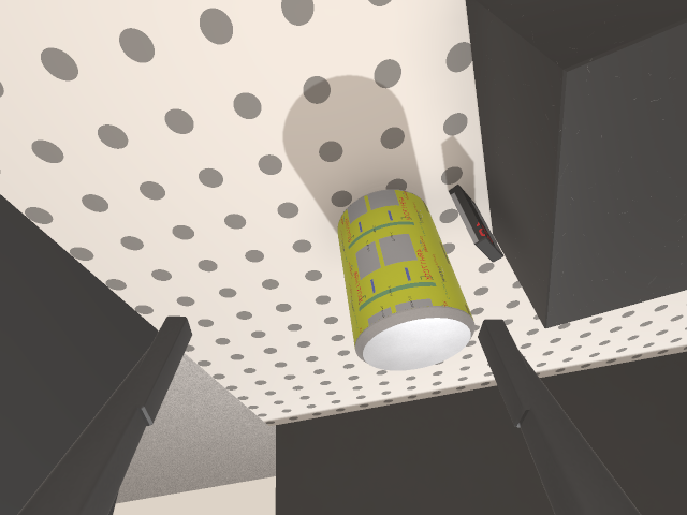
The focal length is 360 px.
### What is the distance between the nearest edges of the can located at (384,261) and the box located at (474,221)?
1.9 cm

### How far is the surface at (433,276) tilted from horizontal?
90°

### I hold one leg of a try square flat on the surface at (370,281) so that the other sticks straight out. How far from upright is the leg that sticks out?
90°

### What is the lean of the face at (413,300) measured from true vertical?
0°

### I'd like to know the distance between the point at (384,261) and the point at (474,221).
7.3 cm

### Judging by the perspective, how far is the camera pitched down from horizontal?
41°

